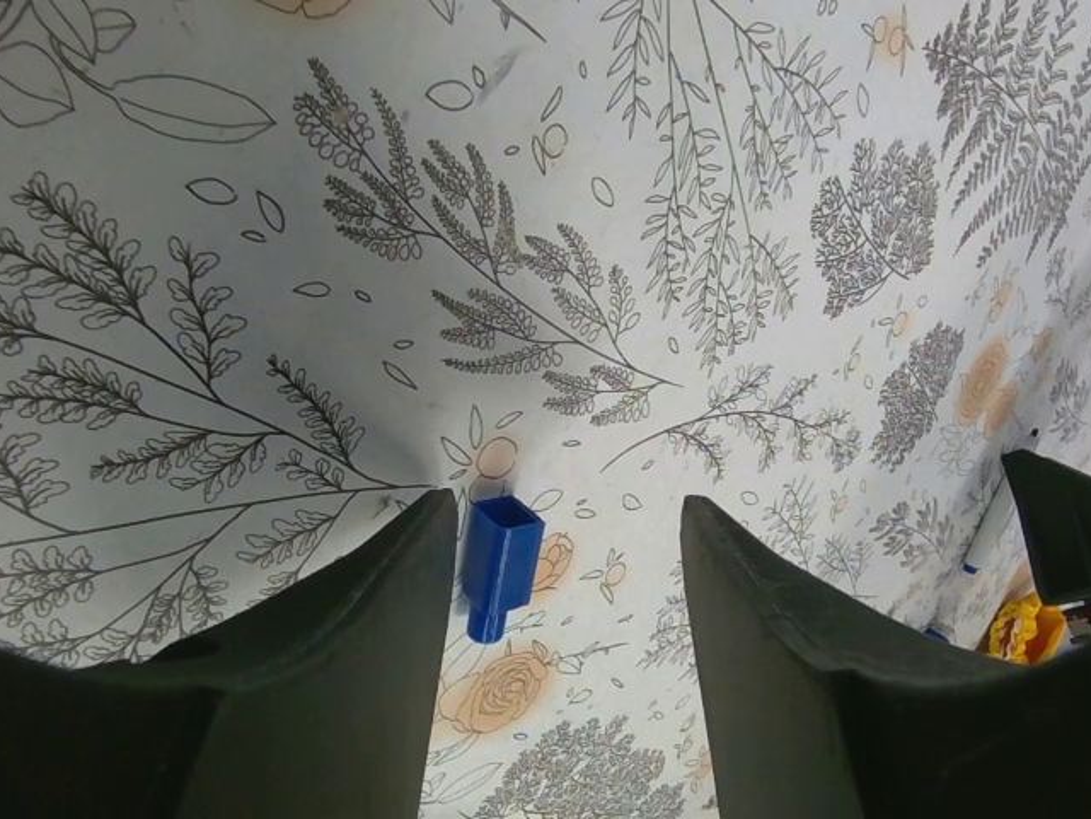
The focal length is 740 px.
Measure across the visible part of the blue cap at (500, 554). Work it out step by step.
Real size ~ 3.5 cm
Opposite edges: (486, 642), (510, 497)
Size in the image = sqrt((510 - 486)**2 + (642 - 497)**2) = 147 px
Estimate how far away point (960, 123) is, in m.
0.23
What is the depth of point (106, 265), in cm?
10.3
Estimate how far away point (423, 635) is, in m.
0.11
